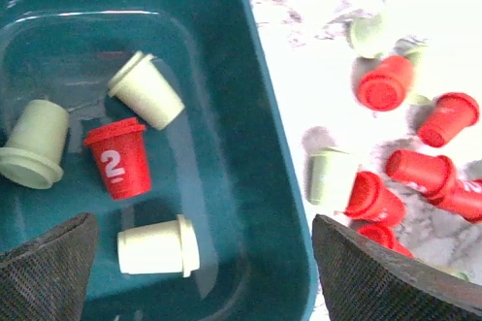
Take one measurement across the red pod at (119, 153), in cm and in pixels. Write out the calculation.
True span ≈ 4.2 cm
Edges: (110, 124), (134, 195)
Span in the image = sqrt((134 - 110)^2 + (195 - 124)^2) = 75 px
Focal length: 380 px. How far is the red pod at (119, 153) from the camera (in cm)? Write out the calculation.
Distance = focal length * true span / span in the image = 380 * 4.2 / 75 = 21.3 cm
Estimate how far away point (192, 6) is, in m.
0.251
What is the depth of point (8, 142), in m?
0.197
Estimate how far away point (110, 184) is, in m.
0.216
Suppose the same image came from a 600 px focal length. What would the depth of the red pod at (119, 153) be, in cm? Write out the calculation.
Distance = focal length * true span / span in the image = 600 * 4.2 / 75 = 33.6 cm
